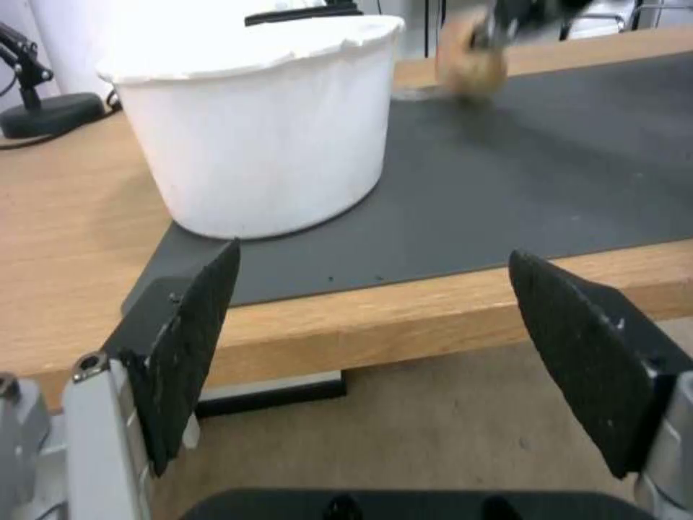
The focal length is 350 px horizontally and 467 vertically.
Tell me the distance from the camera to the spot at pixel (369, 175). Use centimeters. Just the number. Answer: 28.7
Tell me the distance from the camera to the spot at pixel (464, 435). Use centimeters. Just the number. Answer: 102.8
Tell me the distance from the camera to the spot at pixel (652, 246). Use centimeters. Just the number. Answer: 21.3
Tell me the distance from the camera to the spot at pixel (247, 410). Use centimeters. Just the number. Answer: 115.3
